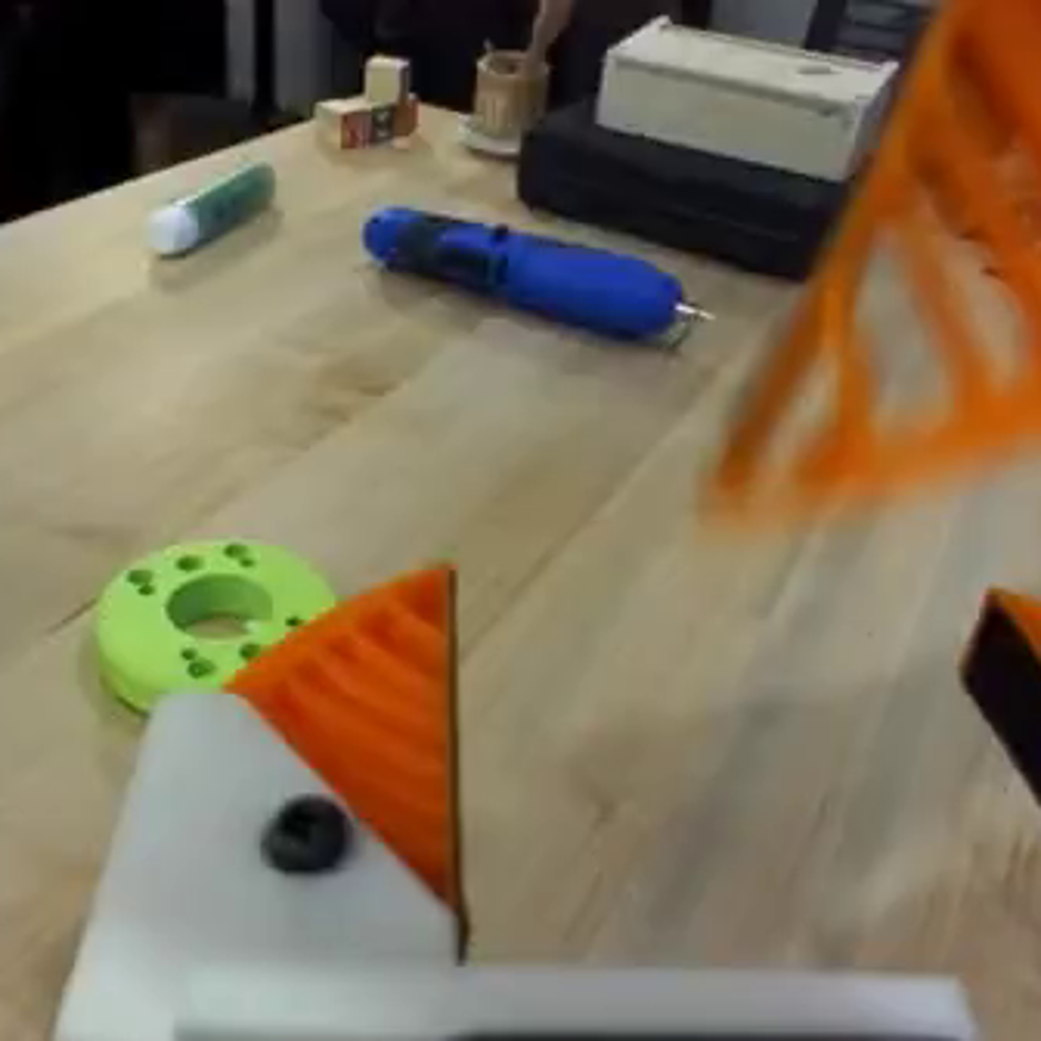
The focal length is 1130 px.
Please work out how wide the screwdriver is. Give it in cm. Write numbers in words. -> Four centimetres
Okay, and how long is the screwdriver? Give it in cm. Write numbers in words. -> Twenty-two centimetres
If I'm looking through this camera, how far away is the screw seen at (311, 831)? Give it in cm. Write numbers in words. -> Thirteen centimetres
